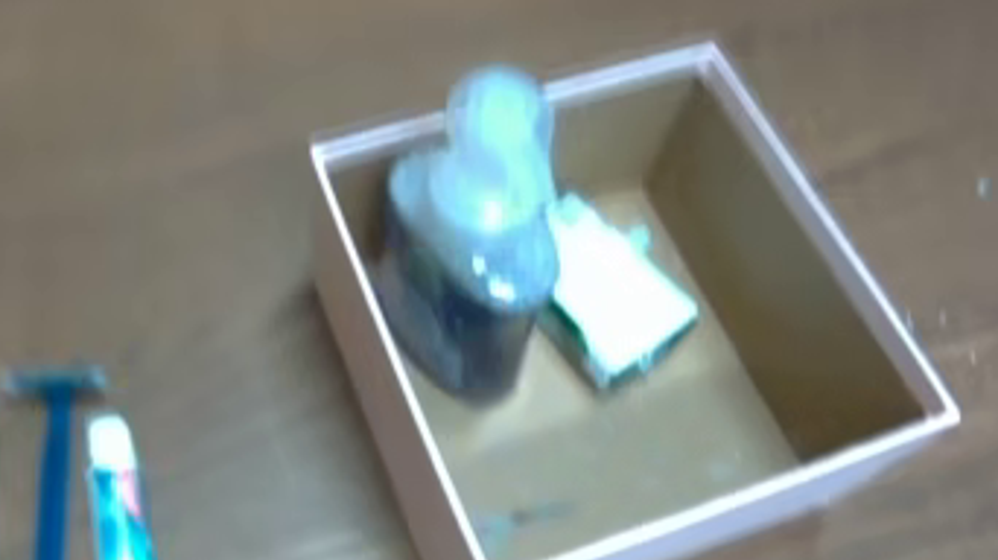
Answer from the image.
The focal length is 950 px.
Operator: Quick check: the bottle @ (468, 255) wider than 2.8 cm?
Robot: Yes.
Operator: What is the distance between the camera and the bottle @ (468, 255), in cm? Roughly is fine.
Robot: 35
